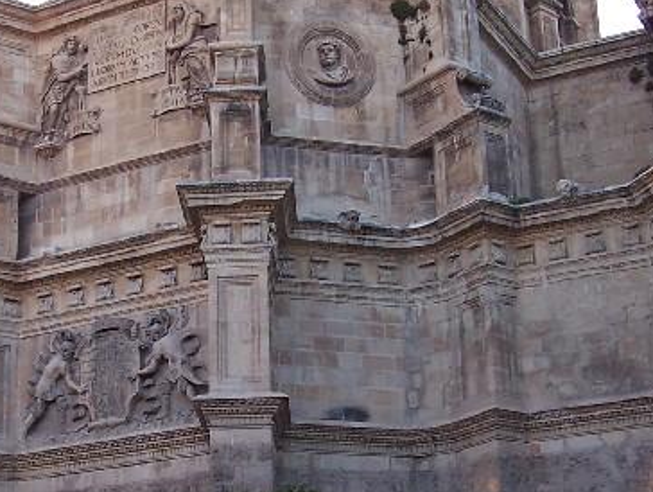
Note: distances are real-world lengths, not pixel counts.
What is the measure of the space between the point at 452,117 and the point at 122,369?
279 inches

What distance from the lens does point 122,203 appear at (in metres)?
28.1

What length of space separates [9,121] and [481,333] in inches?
392

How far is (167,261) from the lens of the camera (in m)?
26.6

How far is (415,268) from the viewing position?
87.8 feet

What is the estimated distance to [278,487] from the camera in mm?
24387

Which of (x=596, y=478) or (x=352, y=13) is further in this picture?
(x=352, y=13)

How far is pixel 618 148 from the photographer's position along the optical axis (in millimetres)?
28690

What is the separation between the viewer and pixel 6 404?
87.7 ft

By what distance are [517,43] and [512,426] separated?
8.44m

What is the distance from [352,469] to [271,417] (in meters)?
1.89

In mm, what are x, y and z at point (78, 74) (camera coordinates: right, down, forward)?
(-4675, -3229, 29520)

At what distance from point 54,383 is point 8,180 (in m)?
4.23

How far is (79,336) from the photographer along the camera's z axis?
2677cm

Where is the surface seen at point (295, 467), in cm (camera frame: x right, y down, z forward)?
(-50, 353, 2502)

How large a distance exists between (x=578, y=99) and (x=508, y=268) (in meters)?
5.13

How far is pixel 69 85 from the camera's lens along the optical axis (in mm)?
29531

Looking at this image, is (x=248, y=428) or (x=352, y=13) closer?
(x=248, y=428)

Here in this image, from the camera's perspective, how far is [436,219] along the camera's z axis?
87.1 feet

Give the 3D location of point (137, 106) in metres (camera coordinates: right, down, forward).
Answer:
(-3.48, -2.56, 28.86)
